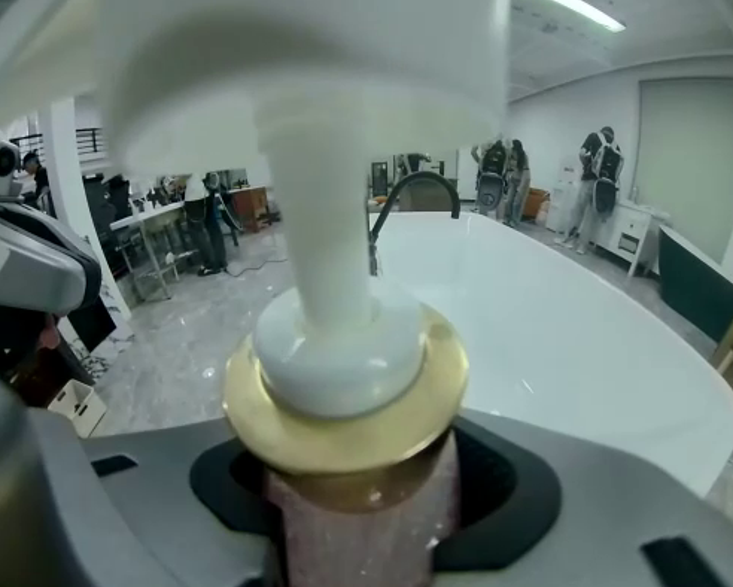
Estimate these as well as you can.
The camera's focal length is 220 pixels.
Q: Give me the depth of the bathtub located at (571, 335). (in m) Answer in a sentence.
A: The picture puts the bathtub located at (571, 335) at a depth of 0.6 meters.
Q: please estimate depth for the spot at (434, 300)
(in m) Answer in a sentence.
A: From the lens, the spot at (434, 300) is about 1.3 meters away.
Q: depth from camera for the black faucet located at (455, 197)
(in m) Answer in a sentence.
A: The estimated depth of the black faucet located at (455, 197) from the camera is 0.6 meters.
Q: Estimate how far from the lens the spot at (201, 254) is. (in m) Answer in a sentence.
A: The z-distance from the camera to the spot at (201, 254) is 2.1 meters.
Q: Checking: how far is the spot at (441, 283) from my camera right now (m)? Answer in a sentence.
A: The range from the camera to the spot at (441, 283) is 1.4 meters.
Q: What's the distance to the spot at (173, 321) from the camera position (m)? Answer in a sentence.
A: Seen from the camera, the spot at (173, 321) lies at a depth of 1.5 meters.
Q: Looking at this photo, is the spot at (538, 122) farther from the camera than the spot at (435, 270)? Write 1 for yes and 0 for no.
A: 1
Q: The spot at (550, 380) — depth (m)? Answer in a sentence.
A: Seen from the camera, the spot at (550, 380) lies at a depth of 0.6 meters.
